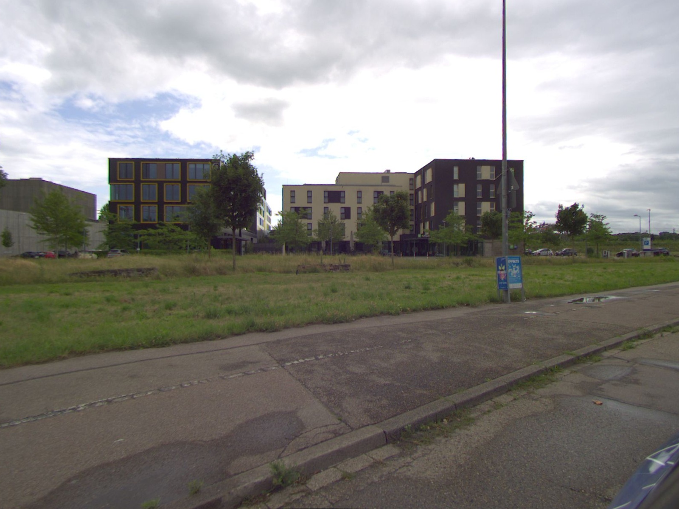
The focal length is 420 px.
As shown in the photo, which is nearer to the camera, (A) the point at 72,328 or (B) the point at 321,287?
(A) the point at 72,328

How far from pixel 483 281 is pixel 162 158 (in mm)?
63026

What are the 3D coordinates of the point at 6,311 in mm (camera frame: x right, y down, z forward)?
(-7403, 1233, 9061)

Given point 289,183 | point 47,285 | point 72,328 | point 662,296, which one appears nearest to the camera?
point 72,328

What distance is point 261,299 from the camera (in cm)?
1118

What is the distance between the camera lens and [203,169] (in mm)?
21526

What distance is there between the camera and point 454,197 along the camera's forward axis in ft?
237

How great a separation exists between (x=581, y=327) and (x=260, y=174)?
60.2 ft

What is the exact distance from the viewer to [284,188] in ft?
260

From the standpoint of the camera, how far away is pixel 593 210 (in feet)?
140

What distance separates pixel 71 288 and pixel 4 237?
6673cm

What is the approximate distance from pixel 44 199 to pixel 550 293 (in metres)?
37.8

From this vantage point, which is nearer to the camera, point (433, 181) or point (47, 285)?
point (47, 285)

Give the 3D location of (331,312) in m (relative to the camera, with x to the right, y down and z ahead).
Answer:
(-0.16, 1.08, 8.19)

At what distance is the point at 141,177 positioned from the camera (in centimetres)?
6750

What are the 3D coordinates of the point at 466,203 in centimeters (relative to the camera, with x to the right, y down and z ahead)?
(2148, -835, 7260)

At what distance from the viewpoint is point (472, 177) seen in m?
72.6

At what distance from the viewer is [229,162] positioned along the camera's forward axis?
74.7 ft

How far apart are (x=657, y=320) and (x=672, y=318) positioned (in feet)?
1.96

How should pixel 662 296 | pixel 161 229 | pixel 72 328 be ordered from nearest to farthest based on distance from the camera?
pixel 72 328 → pixel 662 296 → pixel 161 229

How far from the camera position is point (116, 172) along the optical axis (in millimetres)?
66849

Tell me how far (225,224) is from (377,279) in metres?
9.13

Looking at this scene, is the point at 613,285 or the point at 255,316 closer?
the point at 255,316
